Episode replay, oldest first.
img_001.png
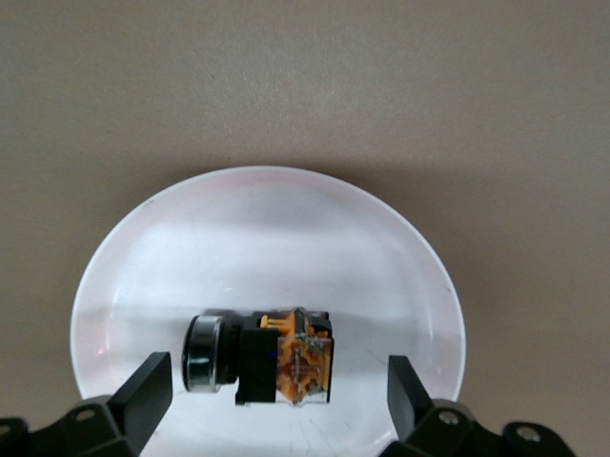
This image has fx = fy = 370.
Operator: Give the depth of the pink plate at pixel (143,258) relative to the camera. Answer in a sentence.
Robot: Measured from the camera, the pink plate at pixel (143,258) is 17.3 centimetres away.
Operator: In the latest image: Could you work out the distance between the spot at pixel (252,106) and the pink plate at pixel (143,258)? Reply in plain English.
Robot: Straight-line distance, the spot at pixel (252,106) to the pink plate at pixel (143,258): 8.7 centimetres.
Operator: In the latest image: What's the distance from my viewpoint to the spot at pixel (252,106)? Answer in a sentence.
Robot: The spot at pixel (252,106) appears at a camera distance of 16.3 centimetres.
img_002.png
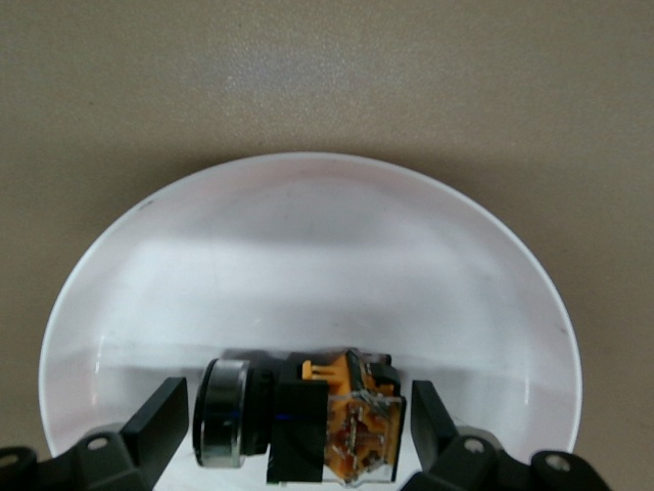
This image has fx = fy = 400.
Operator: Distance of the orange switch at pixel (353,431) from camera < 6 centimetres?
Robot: no
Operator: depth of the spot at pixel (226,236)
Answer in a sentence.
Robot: Looking through the camera, the spot at pixel (226,236) is about 13.4 centimetres away.
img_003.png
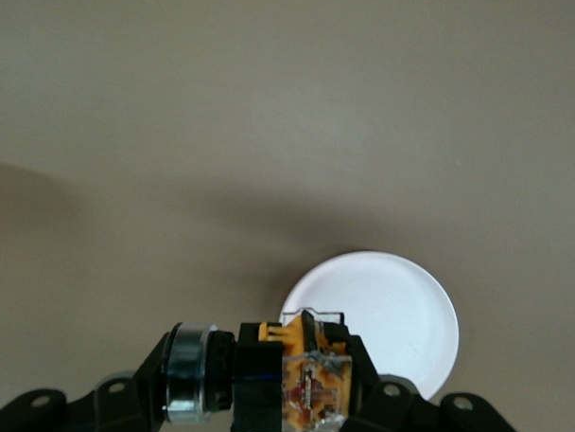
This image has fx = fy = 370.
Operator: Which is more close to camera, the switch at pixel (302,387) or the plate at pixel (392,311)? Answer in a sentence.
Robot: Of the switch at pixel (302,387) and the plate at pixel (392,311), the camera is closer to the switch.
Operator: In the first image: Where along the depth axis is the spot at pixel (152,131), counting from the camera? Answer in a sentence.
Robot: Seen from the camera, the spot at pixel (152,131) lies at a depth of 16.6 centimetres.
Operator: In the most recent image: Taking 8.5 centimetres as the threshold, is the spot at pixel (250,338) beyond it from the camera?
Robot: yes
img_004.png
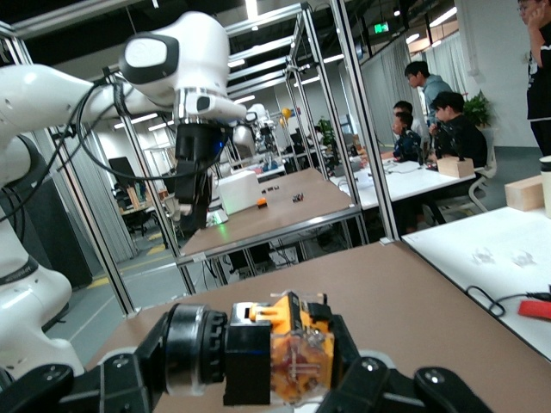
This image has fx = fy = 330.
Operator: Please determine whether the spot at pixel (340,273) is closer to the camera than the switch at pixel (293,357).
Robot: no
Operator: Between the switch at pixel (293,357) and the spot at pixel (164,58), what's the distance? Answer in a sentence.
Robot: A straight line from the switch at pixel (293,357) to the spot at pixel (164,58) would be 49.3 centimetres long.
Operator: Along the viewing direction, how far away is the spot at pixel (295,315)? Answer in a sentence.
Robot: Looking through the camera, the spot at pixel (295,315) is about 13.1 centimetres away.
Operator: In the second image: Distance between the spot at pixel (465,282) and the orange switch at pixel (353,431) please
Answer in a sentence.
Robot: From the spot at pixel (465,282) to the orange switch at pixel (353,431) it is 6.2 centimetres.
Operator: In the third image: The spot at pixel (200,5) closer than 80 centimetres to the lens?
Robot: yes
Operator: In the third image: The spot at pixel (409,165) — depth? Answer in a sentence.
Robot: The distance from the camera to the spot at pixel (409,165) is 36.5 centimetres.
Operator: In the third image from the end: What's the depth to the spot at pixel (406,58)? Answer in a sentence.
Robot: Measured from the camera, the spot at pixel (406,58) is 12.3 centimetres away.
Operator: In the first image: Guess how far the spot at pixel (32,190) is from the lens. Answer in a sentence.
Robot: The estimated depth of the spot at pixel (32,190) from the camera is 17.2 centimetres.
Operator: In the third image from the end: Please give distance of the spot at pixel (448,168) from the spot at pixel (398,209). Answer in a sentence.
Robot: The spot at pixel (448,168) and the spot at pixel (398,209) sit about 2.2 centimetres from each other.
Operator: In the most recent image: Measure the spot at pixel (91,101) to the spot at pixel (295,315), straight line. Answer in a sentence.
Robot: A string stretched from the spot at pixel (91,101) to the spot at pixel (295,315) would measure 61.3 centimetres.
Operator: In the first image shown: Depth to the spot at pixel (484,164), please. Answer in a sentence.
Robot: The estimated depth of the spot at pixel (484,164) from the camera is 16.8 centimetres.
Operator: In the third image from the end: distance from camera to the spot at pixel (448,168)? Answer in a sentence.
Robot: The camera sees the spot at pixel (448,168) at a depth of 13.2 centimetres.
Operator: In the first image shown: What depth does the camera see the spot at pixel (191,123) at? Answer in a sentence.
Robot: The distance between the lens and the spot at pixel (191,123) is 16.5 centimetres.
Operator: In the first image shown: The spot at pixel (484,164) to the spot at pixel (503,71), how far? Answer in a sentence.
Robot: In the real scene, the spot at pixel (484,164) and the spot at pixel (503,71) are separated by 4.0 centimetres, point to point.
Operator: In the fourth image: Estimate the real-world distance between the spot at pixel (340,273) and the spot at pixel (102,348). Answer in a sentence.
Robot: The estimated distance from the spot at pixel (102,348) to the spot at pixel (340,273) is 90.7 centimetres.
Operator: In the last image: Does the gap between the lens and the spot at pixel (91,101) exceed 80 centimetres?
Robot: no
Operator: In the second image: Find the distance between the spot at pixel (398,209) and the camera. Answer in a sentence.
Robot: Seen from the camera, the spot at pixel (398,209) lies at a depth of 12.9 centimetres.
